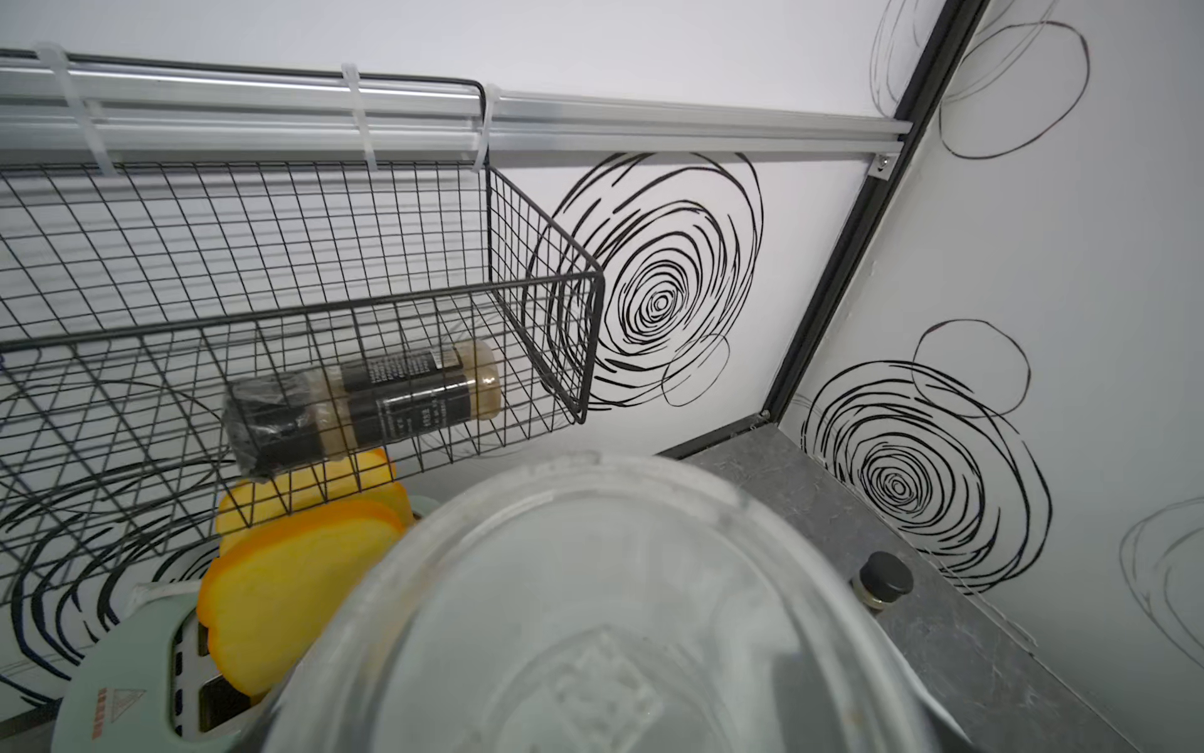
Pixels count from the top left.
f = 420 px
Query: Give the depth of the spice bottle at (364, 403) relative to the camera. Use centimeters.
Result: 17.9 centimeters
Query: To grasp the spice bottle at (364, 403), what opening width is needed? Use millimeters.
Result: 37 millimeters
